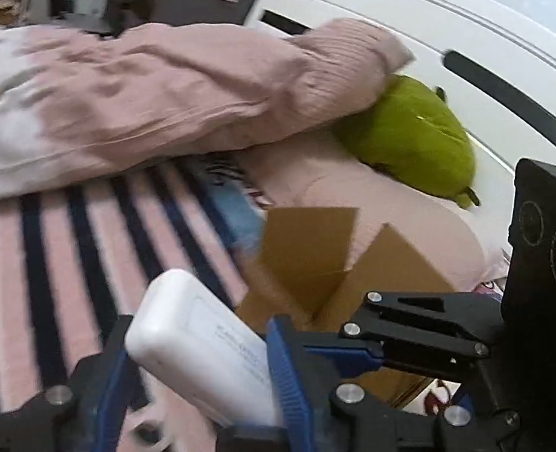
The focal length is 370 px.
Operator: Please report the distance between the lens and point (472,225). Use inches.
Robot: I'd say 26.7 inches.
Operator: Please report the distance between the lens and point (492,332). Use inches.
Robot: I'd say 5.4 inches.
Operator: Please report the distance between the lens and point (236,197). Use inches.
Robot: I'd say 24.7 inches.
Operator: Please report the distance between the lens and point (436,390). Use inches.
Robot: I'd say 17.3 inches.
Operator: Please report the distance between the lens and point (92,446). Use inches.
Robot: I'd say 2.4 inches.
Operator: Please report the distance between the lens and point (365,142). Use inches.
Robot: I'd say 29.9 inches.
